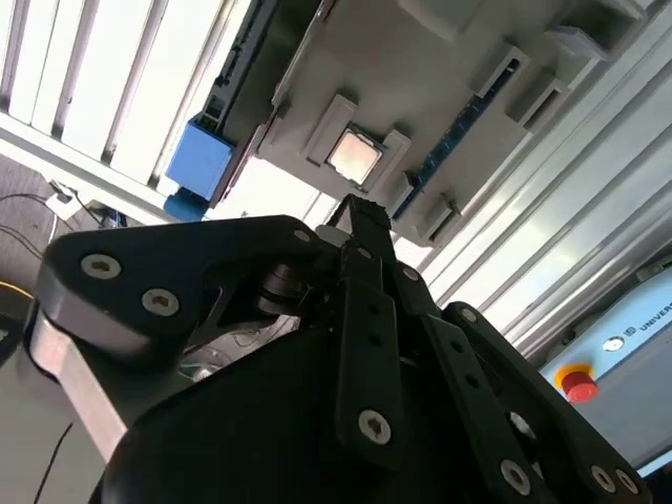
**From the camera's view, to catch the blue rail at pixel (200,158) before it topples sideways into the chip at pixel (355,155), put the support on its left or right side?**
Right

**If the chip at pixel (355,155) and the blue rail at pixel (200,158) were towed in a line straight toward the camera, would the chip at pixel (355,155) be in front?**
No

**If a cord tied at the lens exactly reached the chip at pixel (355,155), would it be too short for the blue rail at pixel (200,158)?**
No

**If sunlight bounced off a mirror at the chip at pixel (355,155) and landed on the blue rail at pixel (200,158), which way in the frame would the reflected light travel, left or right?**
Left

